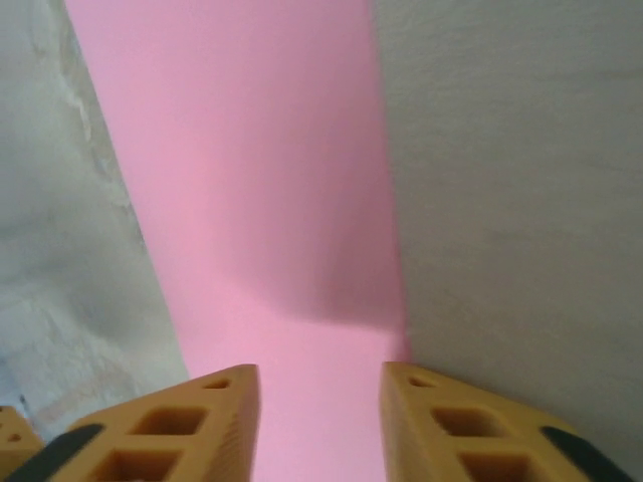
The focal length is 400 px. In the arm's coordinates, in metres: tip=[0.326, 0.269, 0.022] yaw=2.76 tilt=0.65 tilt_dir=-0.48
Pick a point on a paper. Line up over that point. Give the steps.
Paper: at (260, 181)
Spot straight below the gripper: (349, 355)
Offset right in the picture ≈ -0.028 m
Offset up in the picture ≈ 0.042 m
Picture right, in the arm's axes = (cos(yaw), sin(yaw)) = (cos(2.76), sin(2.76)) = (-0.928, 0.372)
Picture up, in the arm's axes = (-sin(yaw), cos(yaw)) = (-0.372, -0.928)
Move = offset right × picture right + offset up × picture up = -0.028 × (-0.928, 0.372) + 0.042 × (-0.372, -0.928) = (0.010, -0.049) m
New position = tip + move = (0.326, 0.269) + (0.010, -0.049) = (0.336, 0.220) m
Length of the move = √(0.010² + (-0.049)²) = 0.050 m
Lined up to begin with (within 0.02 m)? 0.050 ≥ 0.02, so no
